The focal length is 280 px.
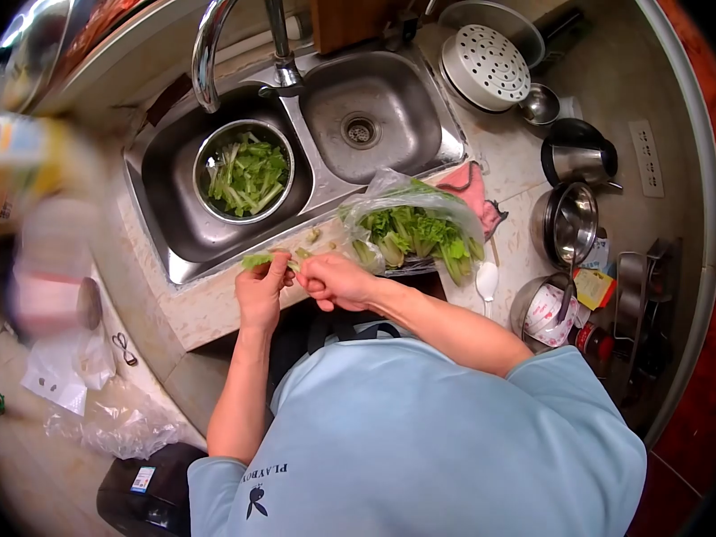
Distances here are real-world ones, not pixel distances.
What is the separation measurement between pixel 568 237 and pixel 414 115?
1.723 feet

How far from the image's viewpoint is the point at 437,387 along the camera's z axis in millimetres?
255

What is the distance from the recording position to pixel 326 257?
38.9cm

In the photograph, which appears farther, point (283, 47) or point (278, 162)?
point (278, 162)

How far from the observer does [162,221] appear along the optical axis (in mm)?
637

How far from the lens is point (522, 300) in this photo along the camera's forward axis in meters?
0.583

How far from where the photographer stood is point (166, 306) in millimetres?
517

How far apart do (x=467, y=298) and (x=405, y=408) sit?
431mm

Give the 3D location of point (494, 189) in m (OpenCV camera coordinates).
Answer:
(0.322, -0.184, 0.573)

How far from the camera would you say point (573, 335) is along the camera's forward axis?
2.086 ft

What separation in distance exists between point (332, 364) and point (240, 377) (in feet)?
0.440

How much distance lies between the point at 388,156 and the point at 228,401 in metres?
0.644

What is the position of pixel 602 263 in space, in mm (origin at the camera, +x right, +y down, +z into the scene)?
(660, -13, 520)

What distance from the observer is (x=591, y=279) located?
0.547 metres

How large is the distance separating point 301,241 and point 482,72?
490 mm

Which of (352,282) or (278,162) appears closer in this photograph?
(352,282)

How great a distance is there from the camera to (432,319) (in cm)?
36.9

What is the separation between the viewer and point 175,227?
25.69 inches

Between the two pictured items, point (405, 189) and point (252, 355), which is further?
point (405, 189)

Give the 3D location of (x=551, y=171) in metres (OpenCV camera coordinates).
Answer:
(0.492, -0.245, 0.540)

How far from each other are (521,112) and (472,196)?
0.918 feet
